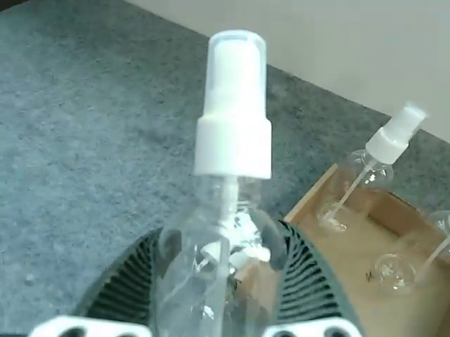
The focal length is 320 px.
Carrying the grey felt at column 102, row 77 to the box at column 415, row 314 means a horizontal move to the right in the frame.
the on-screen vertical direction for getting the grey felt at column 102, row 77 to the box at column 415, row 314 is down
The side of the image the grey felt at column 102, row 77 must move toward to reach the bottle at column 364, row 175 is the right.
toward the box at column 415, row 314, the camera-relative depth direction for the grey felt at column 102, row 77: closer
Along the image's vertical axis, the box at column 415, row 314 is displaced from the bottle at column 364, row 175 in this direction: down.
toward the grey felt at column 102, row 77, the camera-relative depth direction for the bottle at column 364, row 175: farther
